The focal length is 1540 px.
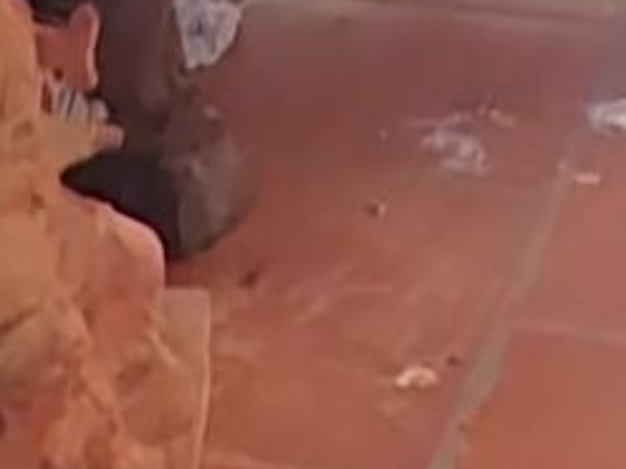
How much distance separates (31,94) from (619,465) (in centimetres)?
50.8

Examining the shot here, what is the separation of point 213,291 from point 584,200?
43.4 cm

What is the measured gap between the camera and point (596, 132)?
160.9cm

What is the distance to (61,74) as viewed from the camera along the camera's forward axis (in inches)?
45.43

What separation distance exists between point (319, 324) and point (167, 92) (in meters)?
0.267

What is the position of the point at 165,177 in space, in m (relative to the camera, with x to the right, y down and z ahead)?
(-0.135, -0.052, 1.396)

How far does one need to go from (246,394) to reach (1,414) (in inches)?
15.96

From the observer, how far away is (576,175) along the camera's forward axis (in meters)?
1.578

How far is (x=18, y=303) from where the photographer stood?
2.798 feet

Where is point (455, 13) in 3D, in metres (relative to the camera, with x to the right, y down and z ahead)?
(0.195, -0.302, 2.101)

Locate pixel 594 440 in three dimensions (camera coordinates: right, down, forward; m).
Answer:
(0.210, 0.153, 1.163)

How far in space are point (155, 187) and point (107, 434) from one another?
17.38 inches

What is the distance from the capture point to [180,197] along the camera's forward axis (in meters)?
1.409

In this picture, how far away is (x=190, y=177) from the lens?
1393mm

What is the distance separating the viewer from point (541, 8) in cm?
198.6

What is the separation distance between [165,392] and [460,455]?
0.747ft

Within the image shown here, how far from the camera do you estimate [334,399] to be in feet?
4.162

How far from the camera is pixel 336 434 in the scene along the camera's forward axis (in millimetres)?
1220
